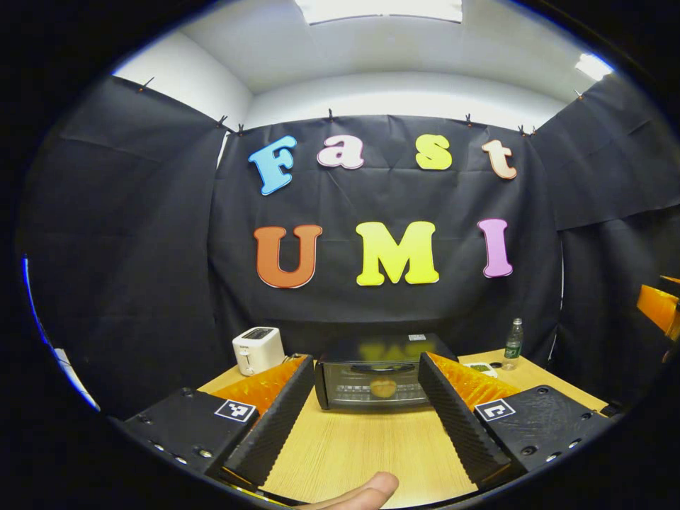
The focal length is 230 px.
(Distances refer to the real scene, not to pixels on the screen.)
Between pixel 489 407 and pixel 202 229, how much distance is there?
44.07 inches

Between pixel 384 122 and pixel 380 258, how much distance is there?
2.763 feet

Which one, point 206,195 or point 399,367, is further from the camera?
point 206,195

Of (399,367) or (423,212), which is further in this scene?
(423,212)

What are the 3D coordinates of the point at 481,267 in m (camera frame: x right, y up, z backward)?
(0.571, -0.056, -0.790)

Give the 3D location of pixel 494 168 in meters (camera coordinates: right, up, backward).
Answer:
(0.775, 0.520, -0.889)

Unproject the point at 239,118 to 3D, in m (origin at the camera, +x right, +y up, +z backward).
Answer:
(-0.744, 1.072, -1.195)

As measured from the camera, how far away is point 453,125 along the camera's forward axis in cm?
98.0

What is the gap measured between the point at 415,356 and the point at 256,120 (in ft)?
5.408

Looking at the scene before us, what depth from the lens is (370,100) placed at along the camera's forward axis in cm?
110.3

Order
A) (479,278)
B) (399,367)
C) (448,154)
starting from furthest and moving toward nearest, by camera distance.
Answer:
(448,154), (479,278), (399,367)

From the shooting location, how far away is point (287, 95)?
3.953 feet

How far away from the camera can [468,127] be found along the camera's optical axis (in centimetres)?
97.3

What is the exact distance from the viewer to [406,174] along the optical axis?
37.53 inches

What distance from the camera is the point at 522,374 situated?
0.433 metres

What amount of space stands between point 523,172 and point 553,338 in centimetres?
98.6

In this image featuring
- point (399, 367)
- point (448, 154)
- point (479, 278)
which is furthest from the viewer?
point (448, 154)

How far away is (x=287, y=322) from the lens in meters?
0.872

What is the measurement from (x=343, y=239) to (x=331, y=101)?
1060mm

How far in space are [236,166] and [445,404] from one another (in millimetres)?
1298

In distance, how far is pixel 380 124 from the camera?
100.4cm

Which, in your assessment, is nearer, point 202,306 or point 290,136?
point 202,306

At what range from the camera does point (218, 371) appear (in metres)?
0.823
